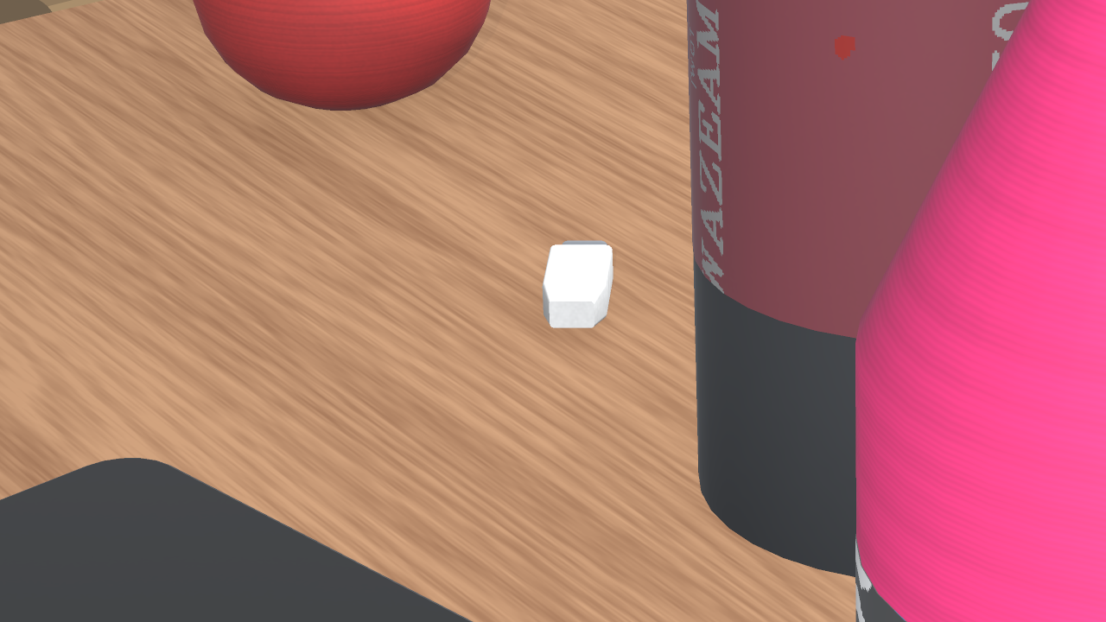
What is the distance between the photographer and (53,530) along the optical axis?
25.13 inches

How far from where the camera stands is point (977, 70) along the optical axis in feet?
1.95

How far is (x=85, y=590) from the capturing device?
2.035ft

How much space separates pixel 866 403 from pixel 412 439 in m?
0.31

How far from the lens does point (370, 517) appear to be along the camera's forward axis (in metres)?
0.66

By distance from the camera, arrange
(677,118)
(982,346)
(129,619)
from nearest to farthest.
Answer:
(982,346)
(129,619)
(677,118)

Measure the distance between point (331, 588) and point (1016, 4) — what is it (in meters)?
0.13

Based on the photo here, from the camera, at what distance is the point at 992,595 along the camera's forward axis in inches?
14.26

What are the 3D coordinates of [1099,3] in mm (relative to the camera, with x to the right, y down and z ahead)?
(46, -26, 355)

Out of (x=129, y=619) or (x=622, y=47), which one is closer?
(x=129, y=619)

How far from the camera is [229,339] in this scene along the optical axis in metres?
0.72

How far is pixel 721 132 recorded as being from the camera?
2.039 feet

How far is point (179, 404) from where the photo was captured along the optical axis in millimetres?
697

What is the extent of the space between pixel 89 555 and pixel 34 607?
1.7 cm

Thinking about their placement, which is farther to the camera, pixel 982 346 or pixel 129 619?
pixel 129 619

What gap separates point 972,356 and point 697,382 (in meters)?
0.30

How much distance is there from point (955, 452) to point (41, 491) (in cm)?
31.3

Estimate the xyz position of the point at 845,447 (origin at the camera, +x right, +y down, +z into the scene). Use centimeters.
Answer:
(4.4, 2.0, 62.5)

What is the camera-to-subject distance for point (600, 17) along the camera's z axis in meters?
0.86

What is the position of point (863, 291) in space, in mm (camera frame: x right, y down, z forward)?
(46, -3, 613)

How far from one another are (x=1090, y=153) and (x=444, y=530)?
30.8 cm

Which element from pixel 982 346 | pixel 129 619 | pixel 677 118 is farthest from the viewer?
pixel 677 118
